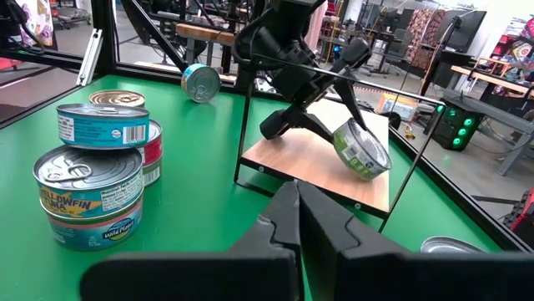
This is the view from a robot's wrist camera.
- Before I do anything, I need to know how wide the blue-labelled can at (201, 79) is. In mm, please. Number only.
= 90
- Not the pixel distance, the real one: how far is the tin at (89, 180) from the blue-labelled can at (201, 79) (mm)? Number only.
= 434
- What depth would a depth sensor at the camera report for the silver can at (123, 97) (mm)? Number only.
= 475
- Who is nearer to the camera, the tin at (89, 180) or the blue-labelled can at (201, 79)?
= tin
